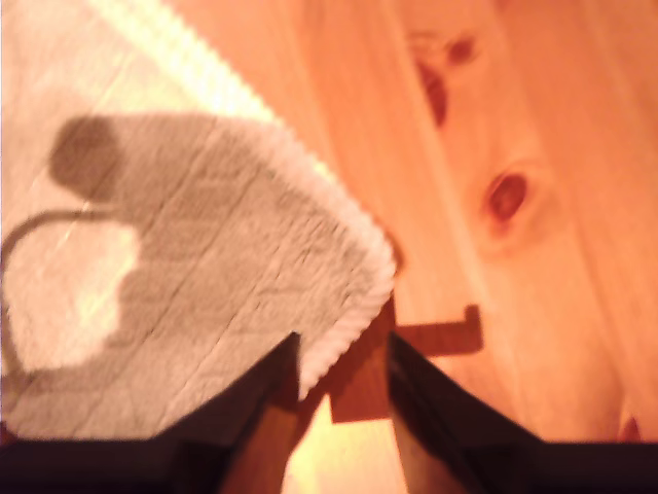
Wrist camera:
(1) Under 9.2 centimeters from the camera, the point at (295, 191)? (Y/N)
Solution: N
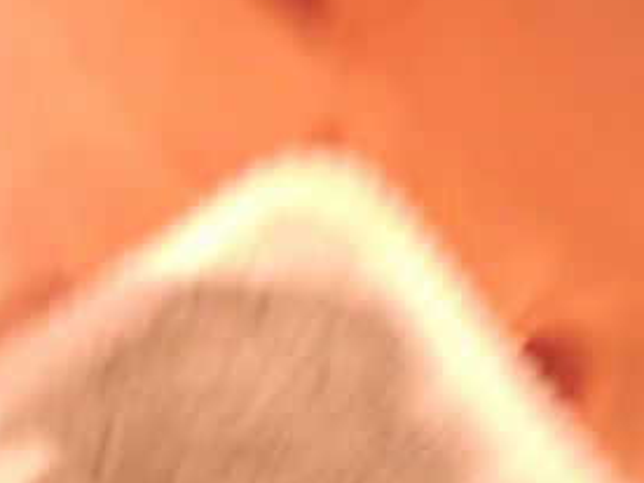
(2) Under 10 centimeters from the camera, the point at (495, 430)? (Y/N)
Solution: N
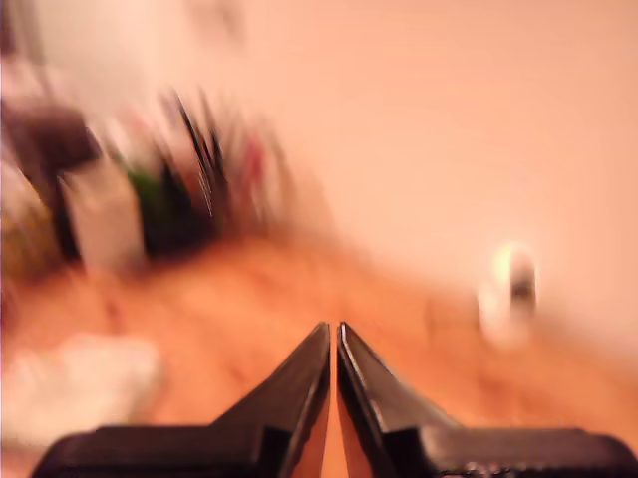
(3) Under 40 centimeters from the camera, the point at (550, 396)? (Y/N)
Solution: N
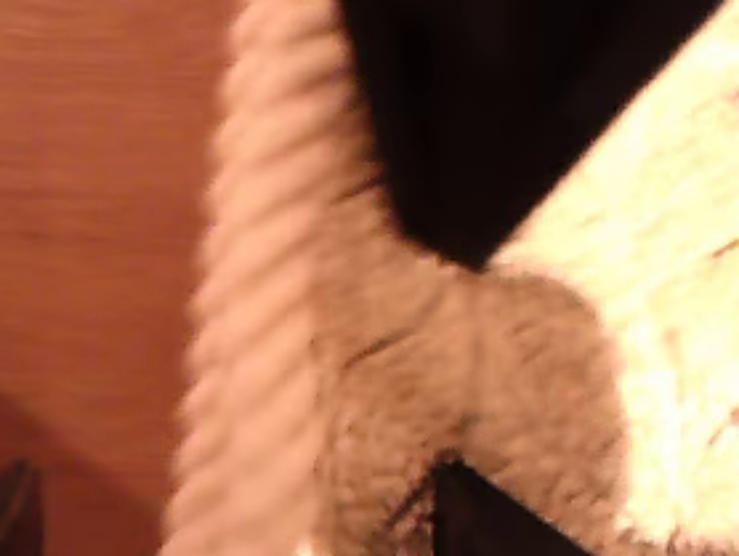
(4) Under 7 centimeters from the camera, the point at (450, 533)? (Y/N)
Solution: N
